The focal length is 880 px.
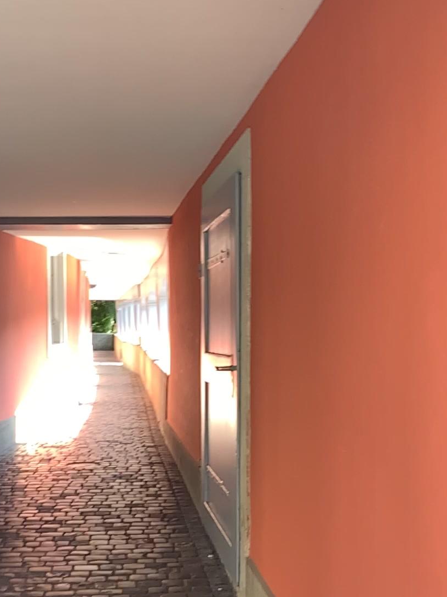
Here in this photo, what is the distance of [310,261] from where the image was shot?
2674 mm

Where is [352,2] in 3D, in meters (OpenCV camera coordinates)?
(0.32, -0.73, 2.24)

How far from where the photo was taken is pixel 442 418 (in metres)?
1.66

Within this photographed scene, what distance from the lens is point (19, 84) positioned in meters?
3.27

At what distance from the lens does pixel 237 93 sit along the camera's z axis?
11.4 feet

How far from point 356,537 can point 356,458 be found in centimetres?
19

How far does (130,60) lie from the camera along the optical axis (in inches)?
119

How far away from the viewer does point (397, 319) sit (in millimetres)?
1926

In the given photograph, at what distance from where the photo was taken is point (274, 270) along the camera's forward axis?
3183mm

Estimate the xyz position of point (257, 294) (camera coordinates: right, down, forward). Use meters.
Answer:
(0.13, -0.01, 3.40)

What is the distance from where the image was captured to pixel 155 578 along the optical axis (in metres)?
4.08

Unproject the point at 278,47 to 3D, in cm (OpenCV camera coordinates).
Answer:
(17, -81, 289)

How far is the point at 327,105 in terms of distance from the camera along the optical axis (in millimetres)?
2489
